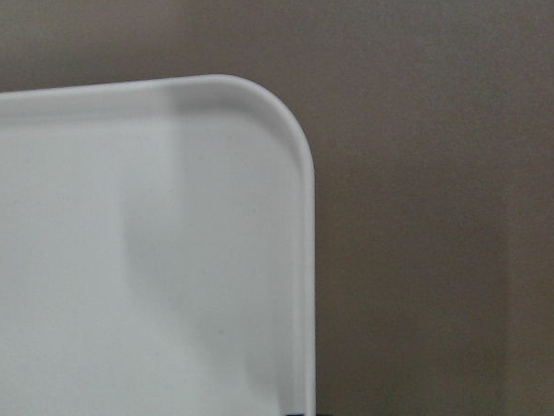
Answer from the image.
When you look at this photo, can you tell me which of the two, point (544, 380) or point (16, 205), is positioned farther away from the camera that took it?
point (16, 205)
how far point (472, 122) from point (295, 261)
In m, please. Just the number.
0.091
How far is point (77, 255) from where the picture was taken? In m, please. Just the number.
0.202
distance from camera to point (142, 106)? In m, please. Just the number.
0.194
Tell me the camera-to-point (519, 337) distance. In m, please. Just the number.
0.174
